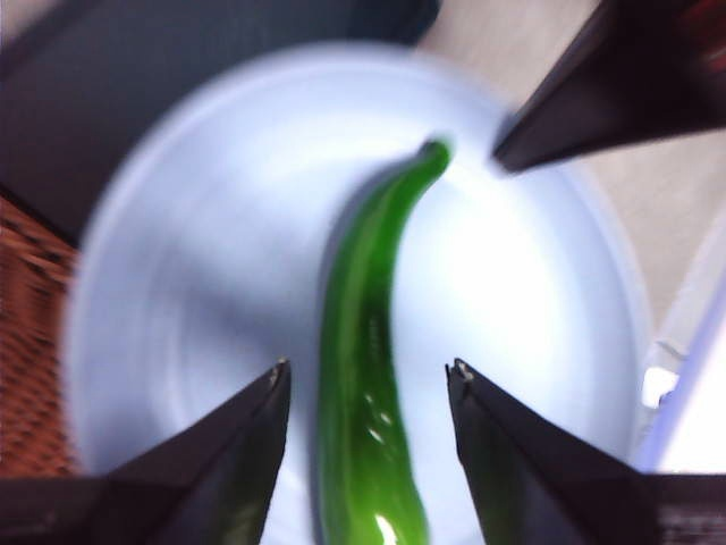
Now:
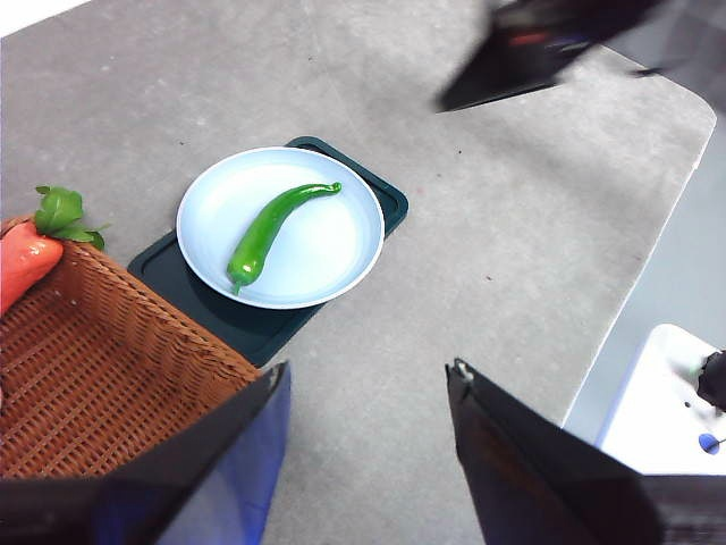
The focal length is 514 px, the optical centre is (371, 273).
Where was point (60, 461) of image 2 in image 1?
out of view
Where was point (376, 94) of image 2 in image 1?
out of view
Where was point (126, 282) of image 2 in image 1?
out of view
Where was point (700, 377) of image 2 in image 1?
out of view
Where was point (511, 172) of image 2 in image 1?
out of view
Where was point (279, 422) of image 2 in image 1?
on the gripper
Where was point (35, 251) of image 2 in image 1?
out of view
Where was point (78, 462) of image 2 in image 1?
out of view
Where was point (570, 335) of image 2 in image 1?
[662, 241]
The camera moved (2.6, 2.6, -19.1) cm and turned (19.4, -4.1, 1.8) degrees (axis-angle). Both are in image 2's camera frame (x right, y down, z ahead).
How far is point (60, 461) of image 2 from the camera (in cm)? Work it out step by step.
Same point in image 1: out of view, so can't triangulate
Estimated depth ≈ 38.1 cm
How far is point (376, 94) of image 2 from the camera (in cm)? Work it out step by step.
Same point in image 1: out of view, so can't triangulate
Estimated depth ≈ 68.0 cm
